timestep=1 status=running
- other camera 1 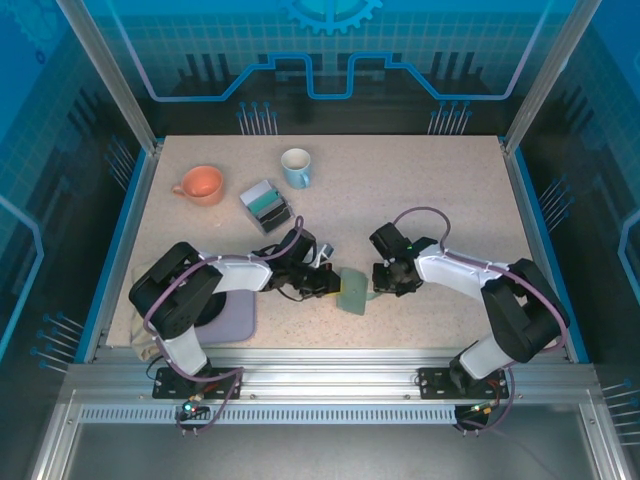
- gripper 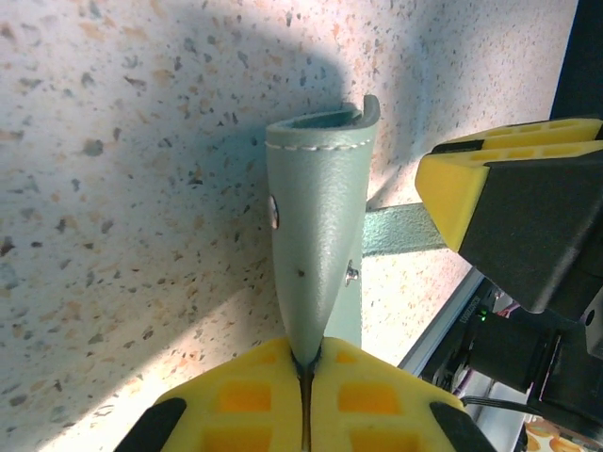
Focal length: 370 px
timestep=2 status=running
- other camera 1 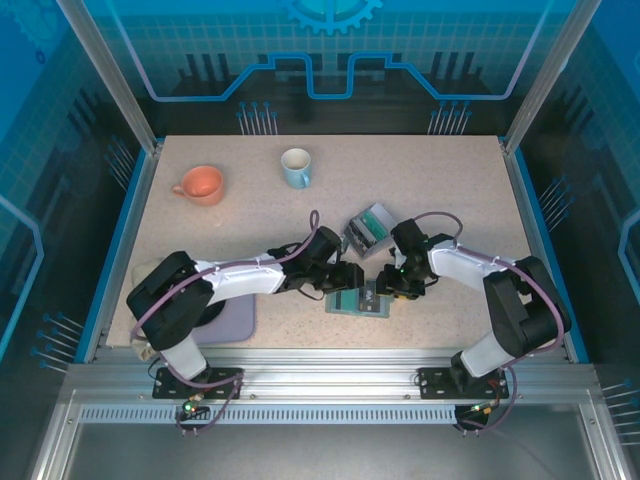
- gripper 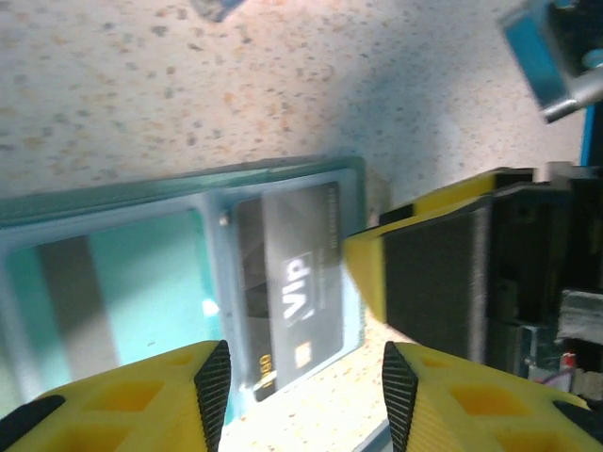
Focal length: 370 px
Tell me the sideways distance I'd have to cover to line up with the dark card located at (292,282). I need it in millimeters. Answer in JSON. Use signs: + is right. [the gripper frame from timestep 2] {"right_mm": -6}
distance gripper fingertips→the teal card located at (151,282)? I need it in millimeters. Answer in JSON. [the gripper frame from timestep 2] {"value_mm": 55}
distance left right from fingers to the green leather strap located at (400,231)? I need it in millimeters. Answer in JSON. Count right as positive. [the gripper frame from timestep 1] {"right_mm": 39}
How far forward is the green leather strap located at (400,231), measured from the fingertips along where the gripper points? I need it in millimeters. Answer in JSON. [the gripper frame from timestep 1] {"value_mm": 68}
